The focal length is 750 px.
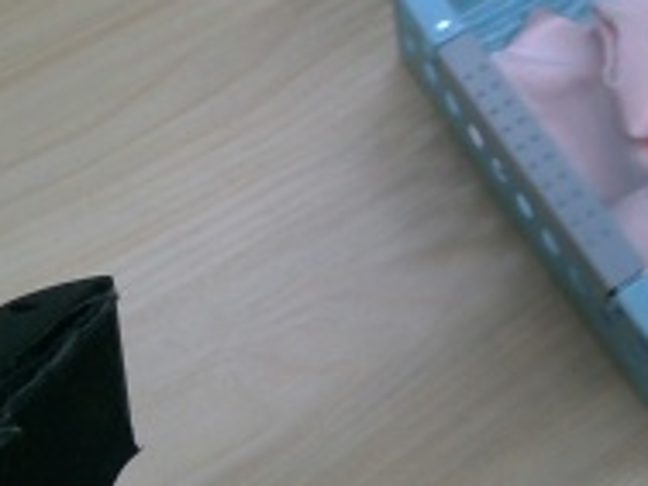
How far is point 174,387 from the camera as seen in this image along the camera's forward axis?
261mm

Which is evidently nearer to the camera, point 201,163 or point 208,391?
point 208,391

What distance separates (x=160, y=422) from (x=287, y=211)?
8.5 centimetres

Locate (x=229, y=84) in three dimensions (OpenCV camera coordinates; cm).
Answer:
(-3.6, -6.2, 30.1)

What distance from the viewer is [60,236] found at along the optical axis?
0.29m

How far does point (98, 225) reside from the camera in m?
0.29

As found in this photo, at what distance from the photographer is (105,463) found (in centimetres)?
8.7

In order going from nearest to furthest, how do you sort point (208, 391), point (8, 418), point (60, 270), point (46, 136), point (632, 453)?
point (8, 418)
point (632, 453)
point (208, 391)
point (60, 270)
point (46, 136)

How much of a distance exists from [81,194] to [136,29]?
7.4 cm

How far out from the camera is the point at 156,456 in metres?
0.25

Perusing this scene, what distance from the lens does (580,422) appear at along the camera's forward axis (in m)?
0.24

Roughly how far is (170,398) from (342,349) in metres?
0.06

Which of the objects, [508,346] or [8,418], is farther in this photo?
[508,346]

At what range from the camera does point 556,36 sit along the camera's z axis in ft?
0.91

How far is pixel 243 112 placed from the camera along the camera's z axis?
0.30m

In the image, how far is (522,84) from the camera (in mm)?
269

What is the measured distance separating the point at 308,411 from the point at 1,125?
0.17 m

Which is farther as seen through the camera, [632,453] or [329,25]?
[329,25]

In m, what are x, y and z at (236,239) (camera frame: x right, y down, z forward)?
(-0.031, -0.001, 0.278)

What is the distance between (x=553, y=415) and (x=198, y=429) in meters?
0.12

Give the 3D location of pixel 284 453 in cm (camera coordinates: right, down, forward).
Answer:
(-1.2, 6.9, 24.8)

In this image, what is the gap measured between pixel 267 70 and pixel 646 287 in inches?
7.20

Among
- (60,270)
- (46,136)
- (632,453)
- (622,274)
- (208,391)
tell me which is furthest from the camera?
(46,136)
